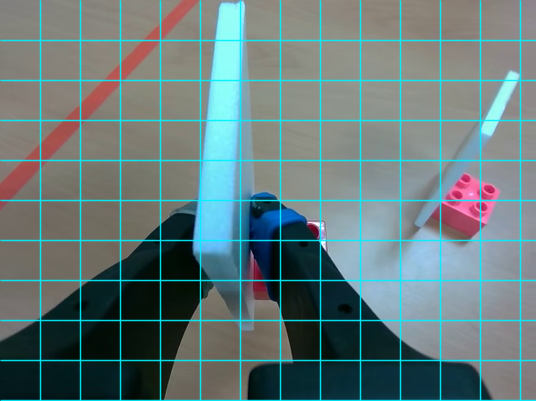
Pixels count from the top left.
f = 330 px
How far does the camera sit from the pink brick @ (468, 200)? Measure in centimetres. Roughly 21.2 cm.
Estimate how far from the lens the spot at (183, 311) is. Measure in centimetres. Roughly 10.1 cm.
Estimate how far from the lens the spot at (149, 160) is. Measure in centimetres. Roughly 27.5 cm.
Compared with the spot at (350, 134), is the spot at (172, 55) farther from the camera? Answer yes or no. Yes.
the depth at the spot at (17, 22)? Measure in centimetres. Roughly 39.8 cm.
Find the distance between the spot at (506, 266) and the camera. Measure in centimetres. Roughly 21.3 cm.
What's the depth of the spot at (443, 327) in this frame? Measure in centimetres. Roughly 19.6 cm.
